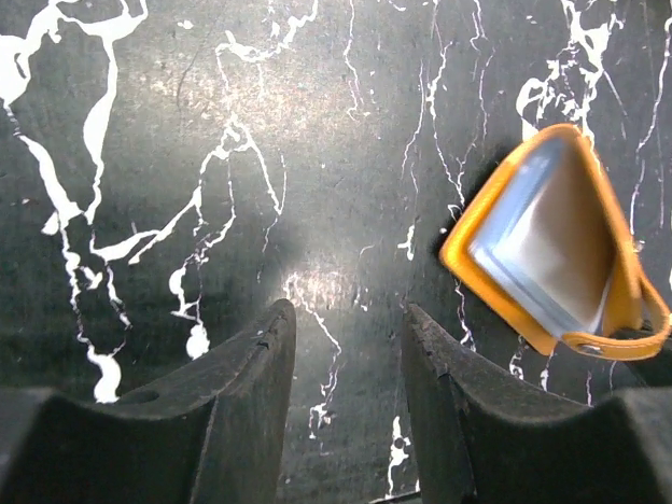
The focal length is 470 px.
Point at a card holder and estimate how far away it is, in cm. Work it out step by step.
Position in the image: (537, 250)
Endpoints: (491, 176), (661, 346)
Size in the image = √((661 - 491)² + (346 - 176)²) = 240 px
True size ≈ 10.1 cm
Distance from the camera = focal length · true size / size in the image = 470 · 10.1 / 240 = 19.8 cm
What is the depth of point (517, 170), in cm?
21.4
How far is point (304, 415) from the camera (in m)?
0.208
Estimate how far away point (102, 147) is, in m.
0.158
